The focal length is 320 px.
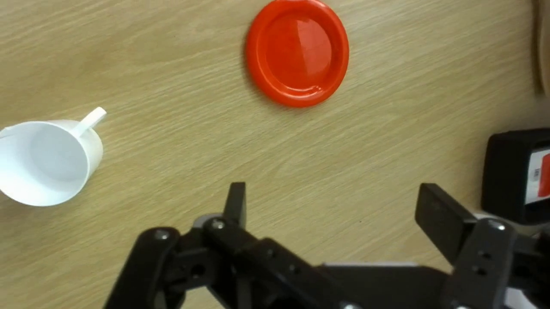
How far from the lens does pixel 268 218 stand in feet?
1.358

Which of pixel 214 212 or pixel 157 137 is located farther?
pixel 214 212

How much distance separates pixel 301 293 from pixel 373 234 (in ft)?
1.411

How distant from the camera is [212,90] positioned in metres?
0.362

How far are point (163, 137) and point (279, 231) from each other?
7.54 inches

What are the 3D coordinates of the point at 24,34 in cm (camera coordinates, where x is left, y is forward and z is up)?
(23.8, 30.1, 11.6)

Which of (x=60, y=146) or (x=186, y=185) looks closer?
(x=60, y=146)

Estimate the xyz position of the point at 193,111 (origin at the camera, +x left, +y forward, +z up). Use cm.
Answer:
(9.3, 36.0, 5.1)

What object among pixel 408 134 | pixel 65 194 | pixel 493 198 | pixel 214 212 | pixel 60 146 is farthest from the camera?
pixel 493 198

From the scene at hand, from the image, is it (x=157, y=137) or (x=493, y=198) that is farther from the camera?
(x=493, y=198)

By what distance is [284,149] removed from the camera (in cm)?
40.3

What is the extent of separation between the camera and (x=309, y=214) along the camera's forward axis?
1.417ft

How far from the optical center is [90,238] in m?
0.351

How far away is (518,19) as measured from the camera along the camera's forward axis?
48.0 centimetres

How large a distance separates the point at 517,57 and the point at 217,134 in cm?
48.0

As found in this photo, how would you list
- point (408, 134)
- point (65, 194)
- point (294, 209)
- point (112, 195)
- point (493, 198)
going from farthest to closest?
point (493, 198) → point (408, 134) → point (294, 209) → point (112, 195) → point (65, 194)

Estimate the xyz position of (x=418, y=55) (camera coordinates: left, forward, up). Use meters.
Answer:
(-0.199, 0.438, 0.141)

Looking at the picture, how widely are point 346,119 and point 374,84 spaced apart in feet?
0.203

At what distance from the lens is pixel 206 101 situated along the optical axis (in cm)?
36.2

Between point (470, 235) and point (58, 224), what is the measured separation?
381mm

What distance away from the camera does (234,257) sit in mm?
95

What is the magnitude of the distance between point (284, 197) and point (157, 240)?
31.7cm

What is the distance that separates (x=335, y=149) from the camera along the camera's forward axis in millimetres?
426
